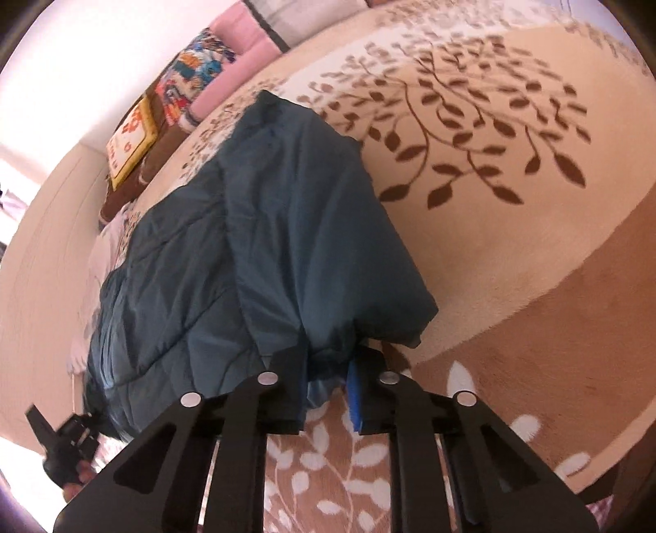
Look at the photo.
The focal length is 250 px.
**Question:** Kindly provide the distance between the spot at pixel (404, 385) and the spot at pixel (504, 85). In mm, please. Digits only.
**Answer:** 310

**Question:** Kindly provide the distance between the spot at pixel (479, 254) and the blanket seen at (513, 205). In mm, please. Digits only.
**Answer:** 49

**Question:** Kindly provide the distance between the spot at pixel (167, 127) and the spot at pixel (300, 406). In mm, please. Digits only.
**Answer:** 1141

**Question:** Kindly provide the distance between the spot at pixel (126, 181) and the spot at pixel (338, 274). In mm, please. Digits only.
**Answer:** 1241

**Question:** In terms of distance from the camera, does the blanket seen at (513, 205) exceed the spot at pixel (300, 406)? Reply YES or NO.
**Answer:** YES

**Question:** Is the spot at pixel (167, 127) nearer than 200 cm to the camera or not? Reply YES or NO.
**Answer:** YES

